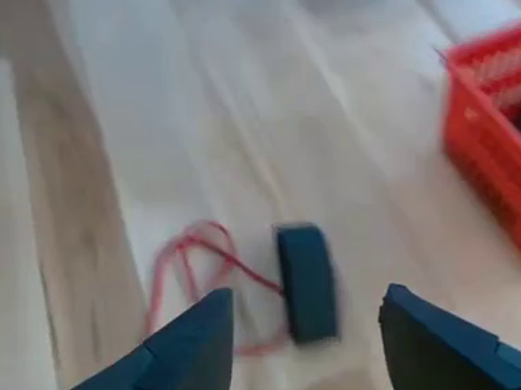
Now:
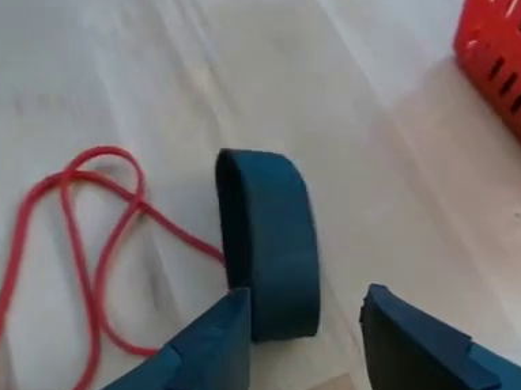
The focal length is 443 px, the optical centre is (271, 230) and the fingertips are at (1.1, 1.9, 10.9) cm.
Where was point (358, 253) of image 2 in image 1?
[369, 283]
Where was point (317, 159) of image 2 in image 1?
[342, 222]
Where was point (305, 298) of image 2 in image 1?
[329, 315]
